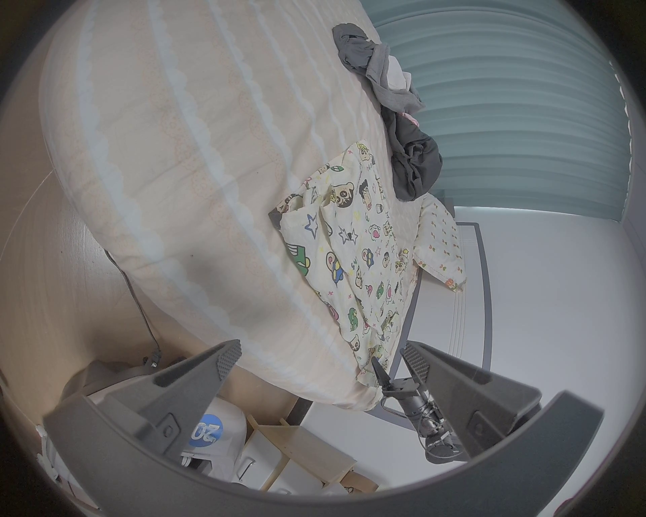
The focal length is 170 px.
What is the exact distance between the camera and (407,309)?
0.874 meters

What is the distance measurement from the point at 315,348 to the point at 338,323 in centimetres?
5.7

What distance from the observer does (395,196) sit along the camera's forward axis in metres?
0.535

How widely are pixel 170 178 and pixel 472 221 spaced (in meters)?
1.784

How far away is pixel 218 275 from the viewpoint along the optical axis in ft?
0.448

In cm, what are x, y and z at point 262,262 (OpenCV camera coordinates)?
(-6.1, 0.4, 16.9)

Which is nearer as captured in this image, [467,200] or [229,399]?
[229,399]

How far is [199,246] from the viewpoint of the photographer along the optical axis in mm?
122

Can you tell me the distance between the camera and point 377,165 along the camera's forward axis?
1.331 ft

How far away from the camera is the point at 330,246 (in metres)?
0.230

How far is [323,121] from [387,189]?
0.308 metres

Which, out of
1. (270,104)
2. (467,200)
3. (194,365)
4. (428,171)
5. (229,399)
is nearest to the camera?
(194,365)

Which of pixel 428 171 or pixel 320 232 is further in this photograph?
pixel 428 171

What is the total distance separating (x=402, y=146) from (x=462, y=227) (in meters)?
1.167

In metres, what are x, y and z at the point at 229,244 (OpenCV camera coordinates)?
(-0.082, -0.013, 0.142)

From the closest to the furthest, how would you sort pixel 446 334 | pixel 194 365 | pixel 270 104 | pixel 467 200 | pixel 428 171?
pixel 194 365 → pixel 270 104 → pixel 428 171 → pixel 446 334 → pixel 467 200

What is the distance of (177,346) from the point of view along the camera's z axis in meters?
0.413

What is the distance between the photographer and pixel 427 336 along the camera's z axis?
75.4 centimetres

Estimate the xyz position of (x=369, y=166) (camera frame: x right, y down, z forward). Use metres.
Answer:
(0.099, -0.198, 0.341)

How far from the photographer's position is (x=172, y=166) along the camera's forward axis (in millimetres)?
95

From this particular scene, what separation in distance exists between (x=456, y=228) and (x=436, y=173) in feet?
2.978

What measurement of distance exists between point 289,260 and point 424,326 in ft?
2.954

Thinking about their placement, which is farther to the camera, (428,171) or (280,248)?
(428,171)
